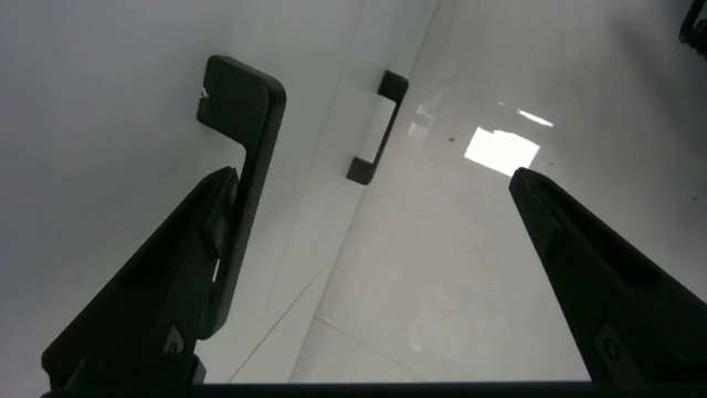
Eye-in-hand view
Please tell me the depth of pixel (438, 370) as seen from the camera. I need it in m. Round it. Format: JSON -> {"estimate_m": 0.60}
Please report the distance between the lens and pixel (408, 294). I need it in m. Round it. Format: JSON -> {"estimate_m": 0.56}
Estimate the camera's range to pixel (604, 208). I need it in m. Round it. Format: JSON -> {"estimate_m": 0.46}
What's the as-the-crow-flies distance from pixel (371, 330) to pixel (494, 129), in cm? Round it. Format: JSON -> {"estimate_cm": 37}
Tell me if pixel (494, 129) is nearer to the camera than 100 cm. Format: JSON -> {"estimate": true}
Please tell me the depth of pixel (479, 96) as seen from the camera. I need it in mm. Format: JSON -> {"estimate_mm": 448}
